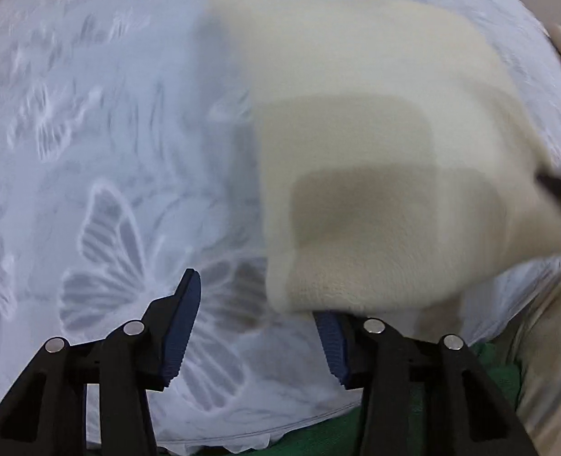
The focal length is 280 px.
Prompt: Is pixel column 340, row 78 nearer the camera than pixel column 216, row 23, or is it the reverse? Answer in JSON.
Response: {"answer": "pixel column 340, row 78"}

Prompt: Is pixel column 192, row 425 nearer the camera than pixel column 201, row 48, or is it the reverse? Answer in JSON.
Response: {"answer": "pixel column 192, row 425"}

Prompt: How far apart are pixel column 192, row 425 and pixel column 131, row 227 in real space, point to point? Measure in cm. Answer in JSON.
Response: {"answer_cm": 13.9}

